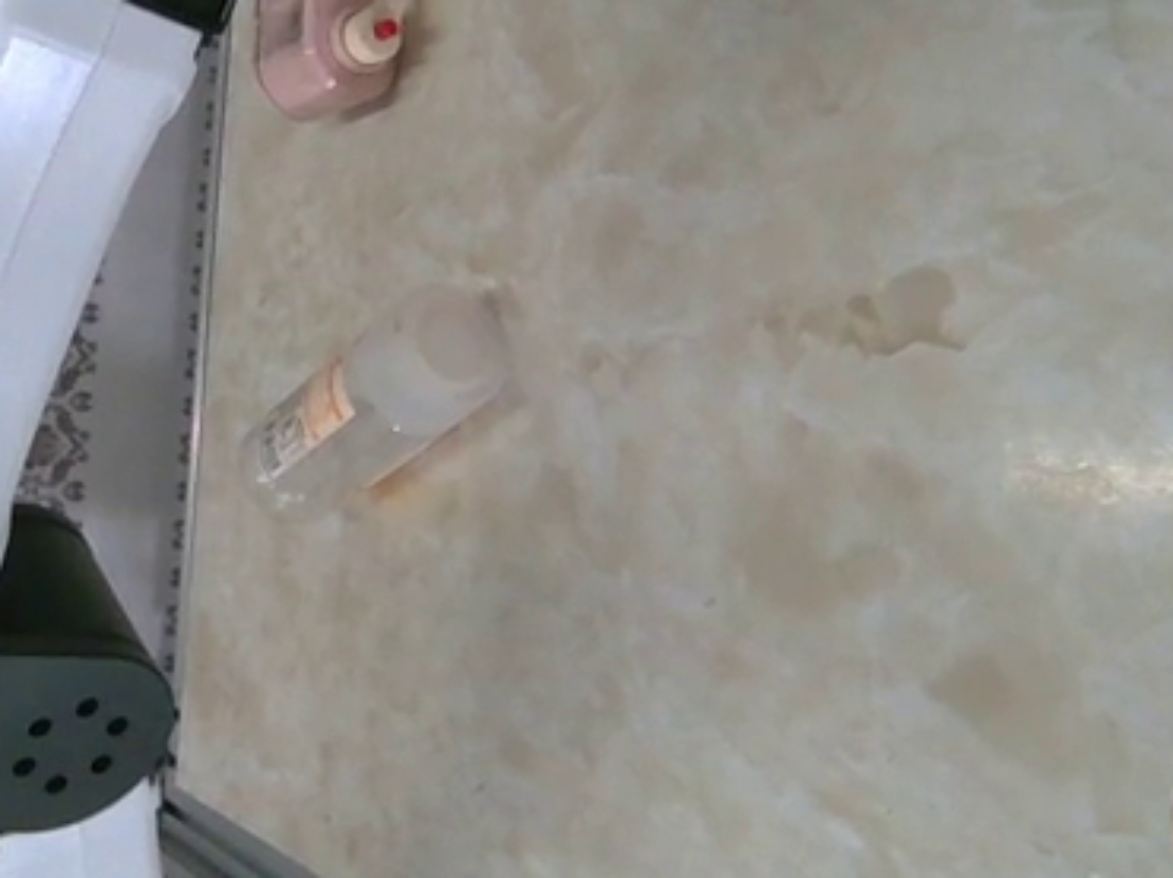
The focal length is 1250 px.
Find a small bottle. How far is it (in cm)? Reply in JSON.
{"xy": [429, 366], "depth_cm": 52.0}
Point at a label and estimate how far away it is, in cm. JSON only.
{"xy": [318, 407], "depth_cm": 55.7}
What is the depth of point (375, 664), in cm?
60.4
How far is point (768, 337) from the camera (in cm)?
43.7
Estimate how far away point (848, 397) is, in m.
0.409
